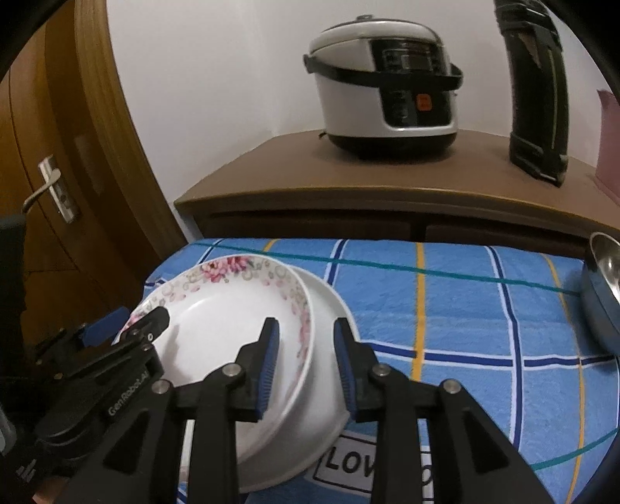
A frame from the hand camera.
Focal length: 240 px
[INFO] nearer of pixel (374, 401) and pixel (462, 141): pixel (374, 401)
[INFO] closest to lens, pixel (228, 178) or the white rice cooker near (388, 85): the white rice cooker near (388, 85)
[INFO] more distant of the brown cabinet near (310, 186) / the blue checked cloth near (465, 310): the brown cabinet
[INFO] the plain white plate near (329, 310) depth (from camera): 0.18 m
